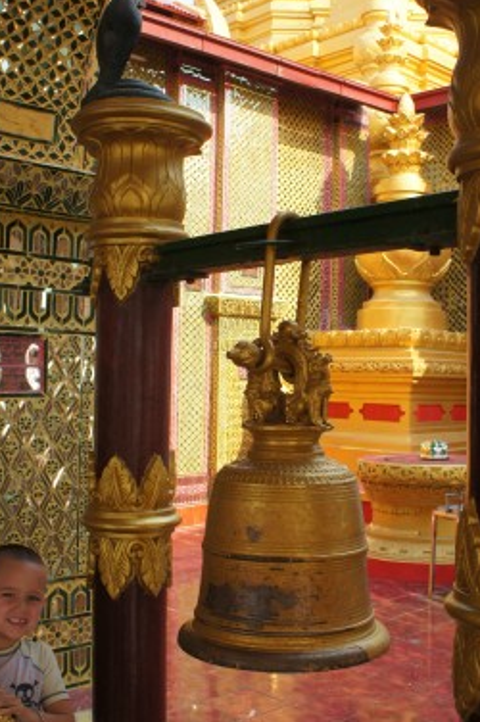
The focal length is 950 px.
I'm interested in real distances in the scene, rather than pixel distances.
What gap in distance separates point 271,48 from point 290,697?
10.5 meters

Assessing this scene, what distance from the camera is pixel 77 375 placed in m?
4.07

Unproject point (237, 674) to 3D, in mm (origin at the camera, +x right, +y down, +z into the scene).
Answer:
(-15, 1700, 5187)

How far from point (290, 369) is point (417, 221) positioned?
38 cm

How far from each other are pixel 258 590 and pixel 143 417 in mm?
1022

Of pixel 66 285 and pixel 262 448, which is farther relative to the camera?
pixel 66 285

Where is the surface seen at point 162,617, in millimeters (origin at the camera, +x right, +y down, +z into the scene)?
(-234, 773, 2893)

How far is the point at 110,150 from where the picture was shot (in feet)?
8.72

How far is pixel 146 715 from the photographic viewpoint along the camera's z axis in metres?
2.88

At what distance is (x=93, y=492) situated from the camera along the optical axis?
2.77 meters

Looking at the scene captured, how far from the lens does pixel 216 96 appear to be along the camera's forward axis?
9.70 metres

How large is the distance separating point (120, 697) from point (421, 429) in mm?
6991

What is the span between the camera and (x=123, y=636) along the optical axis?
282cm

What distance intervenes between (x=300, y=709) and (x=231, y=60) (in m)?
6.66

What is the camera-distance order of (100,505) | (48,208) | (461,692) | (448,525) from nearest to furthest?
(461,692) → (100,505) → (48,208) → (448,525)

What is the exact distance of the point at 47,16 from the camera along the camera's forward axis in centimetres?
395

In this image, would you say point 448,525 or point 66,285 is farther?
point 448,525

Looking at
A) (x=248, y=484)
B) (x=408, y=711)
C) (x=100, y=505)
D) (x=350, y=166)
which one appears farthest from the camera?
(x=350, y=166)

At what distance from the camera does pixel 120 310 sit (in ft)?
8.92

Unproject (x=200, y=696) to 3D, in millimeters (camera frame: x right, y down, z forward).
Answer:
(-197, 1685, 4824)

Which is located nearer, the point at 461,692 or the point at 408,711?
the point at 461,692

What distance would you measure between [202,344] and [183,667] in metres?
4.67

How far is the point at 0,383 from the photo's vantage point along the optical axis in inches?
151
